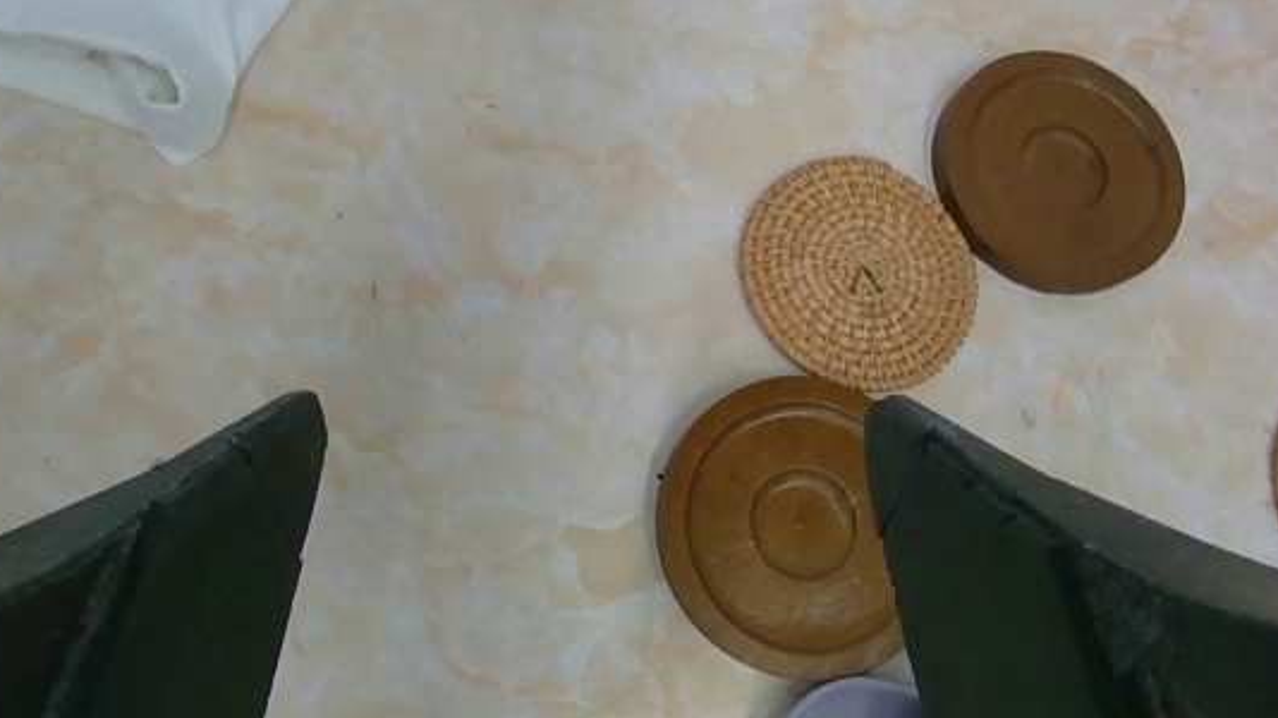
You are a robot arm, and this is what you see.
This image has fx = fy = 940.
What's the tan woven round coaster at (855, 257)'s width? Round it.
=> 10 centimetres.
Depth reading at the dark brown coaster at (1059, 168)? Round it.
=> 40 centimetres.
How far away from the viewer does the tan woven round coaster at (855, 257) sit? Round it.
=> 38 centimetres.
